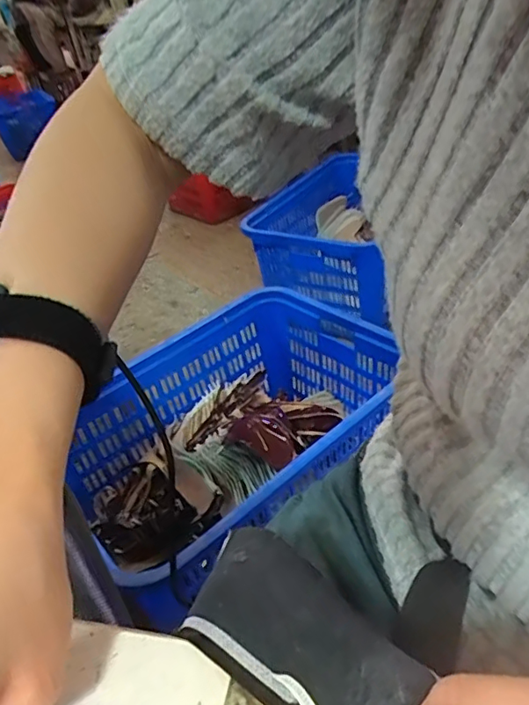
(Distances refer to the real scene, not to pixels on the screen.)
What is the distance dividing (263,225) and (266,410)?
73.9 centimetres

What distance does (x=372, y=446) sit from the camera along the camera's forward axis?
39.4cm

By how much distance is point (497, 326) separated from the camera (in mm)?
171

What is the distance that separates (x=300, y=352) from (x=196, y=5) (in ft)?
3.387

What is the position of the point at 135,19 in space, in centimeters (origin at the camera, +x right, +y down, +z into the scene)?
(-6.0, -15.6, 25.3)

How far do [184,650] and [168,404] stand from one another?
944mm

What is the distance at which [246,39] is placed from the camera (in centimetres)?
22.2

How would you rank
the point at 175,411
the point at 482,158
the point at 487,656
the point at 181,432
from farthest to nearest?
the point at 175,411, the point at 181,432, the point at 487,656, the point at 482,158

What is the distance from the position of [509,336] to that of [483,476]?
10.2 centimetres

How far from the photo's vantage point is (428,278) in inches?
7.36

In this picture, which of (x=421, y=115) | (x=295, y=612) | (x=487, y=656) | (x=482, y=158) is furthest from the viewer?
(x=487, y=656)

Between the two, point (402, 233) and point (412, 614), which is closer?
point (402, 233)

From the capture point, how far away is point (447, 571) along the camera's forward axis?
29.2cm

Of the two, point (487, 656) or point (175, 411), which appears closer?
point (487, 656)

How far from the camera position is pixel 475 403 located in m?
0.187

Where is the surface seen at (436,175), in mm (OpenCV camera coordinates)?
(58, -60, 183)

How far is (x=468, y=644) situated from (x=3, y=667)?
22.0 cm

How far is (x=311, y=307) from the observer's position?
1.195 meters

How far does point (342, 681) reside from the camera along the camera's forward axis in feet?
0.612

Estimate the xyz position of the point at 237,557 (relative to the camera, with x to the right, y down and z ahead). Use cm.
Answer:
(-1.3, 9.6, 25.3)

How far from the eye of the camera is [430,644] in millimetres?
279

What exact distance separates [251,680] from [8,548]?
0.097 m

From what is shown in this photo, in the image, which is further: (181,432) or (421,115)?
(181,432)
